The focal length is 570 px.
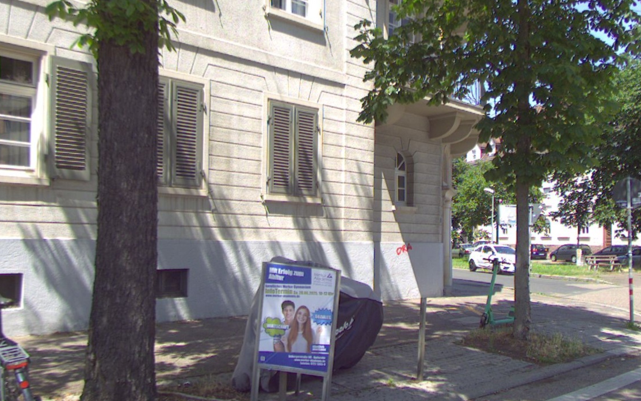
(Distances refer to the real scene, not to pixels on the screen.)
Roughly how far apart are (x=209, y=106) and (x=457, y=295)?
7880 millimetres

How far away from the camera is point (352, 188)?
39.1 ft

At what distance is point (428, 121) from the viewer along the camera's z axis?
1410cm

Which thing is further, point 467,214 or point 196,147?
point 467,214

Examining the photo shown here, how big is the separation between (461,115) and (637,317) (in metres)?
5.67

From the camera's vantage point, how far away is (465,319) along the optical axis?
10.1 metres

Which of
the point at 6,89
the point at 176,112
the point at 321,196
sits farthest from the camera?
the point at 321,196

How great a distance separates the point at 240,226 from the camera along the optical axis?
395 inches

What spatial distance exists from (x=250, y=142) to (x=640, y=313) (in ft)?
31.4

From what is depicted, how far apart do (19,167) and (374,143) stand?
7.26 metres

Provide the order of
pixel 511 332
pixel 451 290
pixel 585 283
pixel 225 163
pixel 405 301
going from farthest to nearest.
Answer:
pixel 585 283 → pixel 451 290 → pixel 405 301 → pixel 225 163 → pixel 511 332

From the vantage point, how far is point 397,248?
13181mm

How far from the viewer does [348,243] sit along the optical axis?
1176 cm

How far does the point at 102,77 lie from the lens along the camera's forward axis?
4.42 meters

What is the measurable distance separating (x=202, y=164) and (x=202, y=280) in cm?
186

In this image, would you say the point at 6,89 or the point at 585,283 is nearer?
the point at 6,89

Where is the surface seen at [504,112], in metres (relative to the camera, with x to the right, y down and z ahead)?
(2.68, -1.23, 8.51)

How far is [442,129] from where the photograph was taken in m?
13.9

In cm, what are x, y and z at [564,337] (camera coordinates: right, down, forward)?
(378, 204, 887)

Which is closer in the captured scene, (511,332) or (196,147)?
(511,332)

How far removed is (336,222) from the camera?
11.6m

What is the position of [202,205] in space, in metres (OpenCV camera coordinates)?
(-2.00, 0.09, 9.55)

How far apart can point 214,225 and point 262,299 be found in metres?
5.04
